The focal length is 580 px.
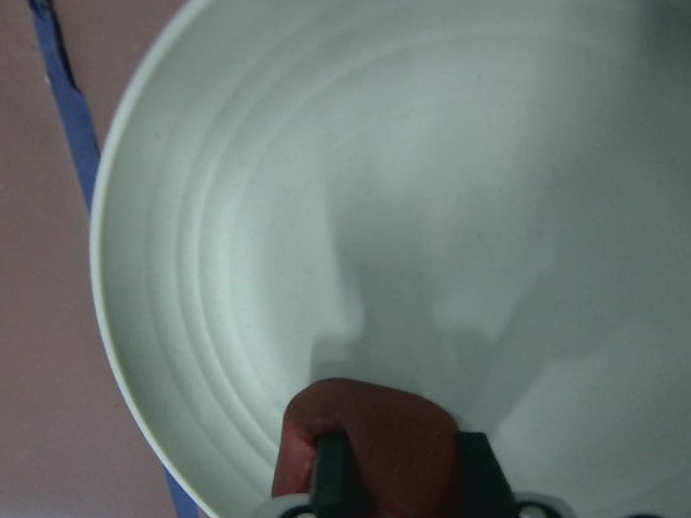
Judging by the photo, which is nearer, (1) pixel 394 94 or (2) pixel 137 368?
(1) pixel 394 94

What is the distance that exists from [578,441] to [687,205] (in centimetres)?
7.3

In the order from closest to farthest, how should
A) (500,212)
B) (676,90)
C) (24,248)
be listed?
(676,90) < (500,212) < (24,248)

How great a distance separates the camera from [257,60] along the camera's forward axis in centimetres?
13.2

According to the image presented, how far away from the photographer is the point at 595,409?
0.522 ft

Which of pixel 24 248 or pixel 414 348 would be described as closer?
pixel 414 348

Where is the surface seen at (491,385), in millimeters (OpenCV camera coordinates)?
(42, 36, 164)

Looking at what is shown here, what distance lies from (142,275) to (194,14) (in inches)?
2.82

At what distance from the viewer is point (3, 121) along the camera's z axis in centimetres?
17.2

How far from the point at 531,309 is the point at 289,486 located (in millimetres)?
78

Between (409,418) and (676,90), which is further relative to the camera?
(409,418)

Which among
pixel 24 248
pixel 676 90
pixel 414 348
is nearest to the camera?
pixel 676 90

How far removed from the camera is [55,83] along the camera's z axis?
162mm

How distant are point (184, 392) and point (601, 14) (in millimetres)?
147

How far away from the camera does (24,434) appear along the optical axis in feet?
0.76

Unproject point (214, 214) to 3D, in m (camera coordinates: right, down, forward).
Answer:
(-0.035, -0.012, 0.156)

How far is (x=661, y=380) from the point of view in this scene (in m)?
0.15

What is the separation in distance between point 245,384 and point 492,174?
0.10 meters

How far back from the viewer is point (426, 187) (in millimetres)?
145

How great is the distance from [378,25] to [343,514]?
105mm

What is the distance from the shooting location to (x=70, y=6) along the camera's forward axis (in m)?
0.15

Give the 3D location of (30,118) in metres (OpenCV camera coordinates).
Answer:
(-0.090, -0.040, 0.169)

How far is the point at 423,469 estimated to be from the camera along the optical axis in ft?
0.47
